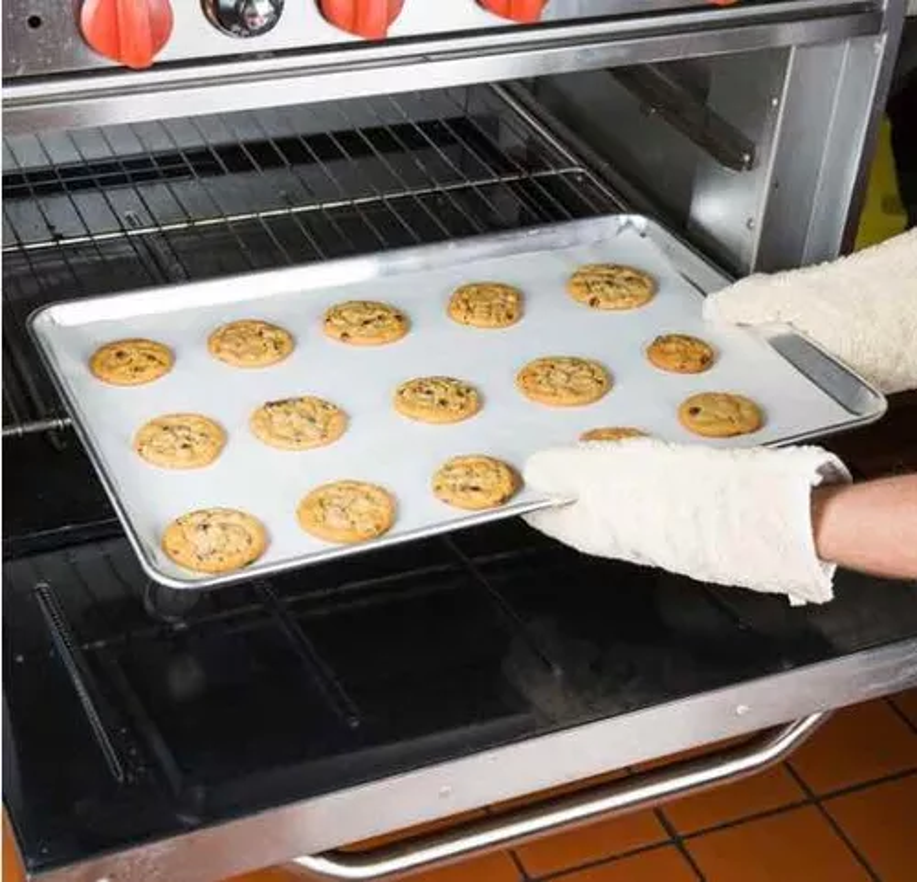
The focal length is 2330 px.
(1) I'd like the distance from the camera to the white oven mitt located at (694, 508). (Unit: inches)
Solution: 67.7 inches.
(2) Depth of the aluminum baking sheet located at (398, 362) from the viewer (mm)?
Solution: 1998 millimeters.
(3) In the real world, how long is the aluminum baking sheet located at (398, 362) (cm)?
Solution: 66.2 centimeters.
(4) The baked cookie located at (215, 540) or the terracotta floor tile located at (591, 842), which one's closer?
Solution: The baked cookie.
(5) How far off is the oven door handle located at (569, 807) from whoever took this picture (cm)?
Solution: 183.1 centimeters.
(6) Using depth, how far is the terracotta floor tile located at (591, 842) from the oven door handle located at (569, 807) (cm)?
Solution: 72.3 centimeters.
